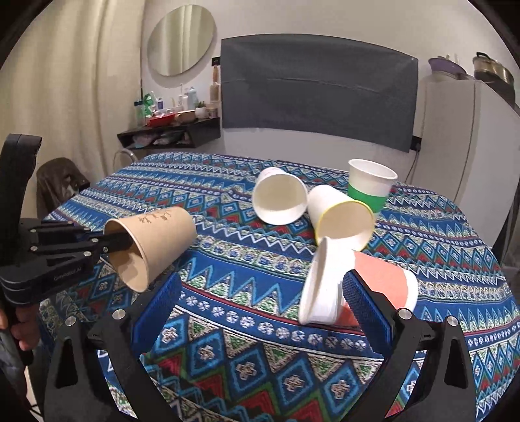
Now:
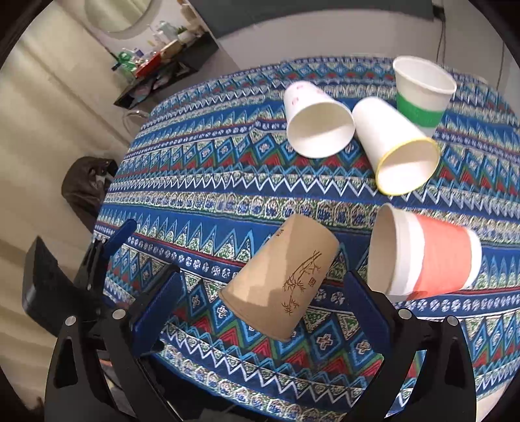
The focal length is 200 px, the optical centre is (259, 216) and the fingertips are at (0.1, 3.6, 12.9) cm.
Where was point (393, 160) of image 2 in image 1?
[332, 224]
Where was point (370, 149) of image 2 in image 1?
[315, 217]
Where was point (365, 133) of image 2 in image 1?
[313, 206]
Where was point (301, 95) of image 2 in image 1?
[272, 171]
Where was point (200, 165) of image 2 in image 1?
[170, 205]
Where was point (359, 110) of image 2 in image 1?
[313, 191]
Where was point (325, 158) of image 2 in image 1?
[276, 226]
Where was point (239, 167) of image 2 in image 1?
[203, 214]
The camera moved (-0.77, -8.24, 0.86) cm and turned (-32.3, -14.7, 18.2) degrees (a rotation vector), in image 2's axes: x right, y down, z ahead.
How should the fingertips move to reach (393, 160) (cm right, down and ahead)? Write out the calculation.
Same point in image 1: (332, 224)
Lens distortion: too large to triangulate
Estimated depth ≈ 17.1 cm
Right of the camera ≈ 14.2 cm
Down from the camera ≈ -5.9 cm
From the fingertips = (right, down, depth) - fingertips = (14.2, -5.9, 17.1) - (0.1, 3.6, 12.9) = (14.1, -9.5, 4.2) cm
Is that point where the fingertips would close? no
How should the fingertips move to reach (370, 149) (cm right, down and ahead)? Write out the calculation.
Same point in image 1: (315, 217)
Lens distortion: too large to triangulate
Estimated depth ≈ 15.3 cm
Right of the camera ≈ 10.1 cm
Down from the camera ≈ -6.0 cm
From the fingertips = (right, down, depth) - fingertips = (10.1, -6.0, 15.3) - (0.1, 3.6, 12.9) = (10.0, -9.6, 2.4) cm
Is that point where the fingertips would close? no
